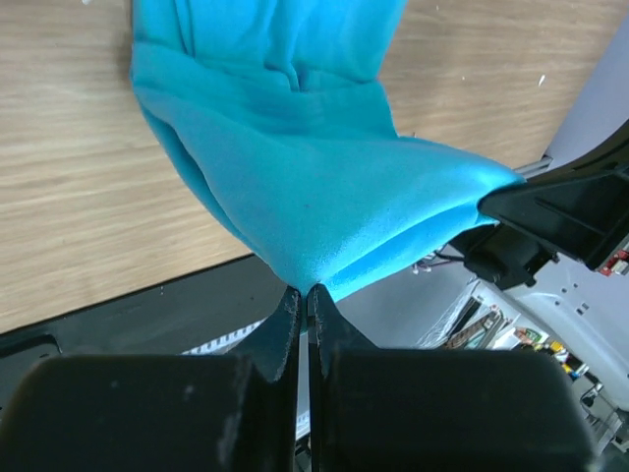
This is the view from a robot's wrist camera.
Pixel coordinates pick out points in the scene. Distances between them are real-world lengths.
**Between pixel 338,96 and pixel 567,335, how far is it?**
roughly 0.634 m

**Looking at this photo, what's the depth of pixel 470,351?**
roughly 0.034 m

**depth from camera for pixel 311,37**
roughly 0.267 m

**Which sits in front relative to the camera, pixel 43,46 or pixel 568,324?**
pixel 43,46

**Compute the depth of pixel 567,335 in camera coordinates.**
roughly 0.674 m

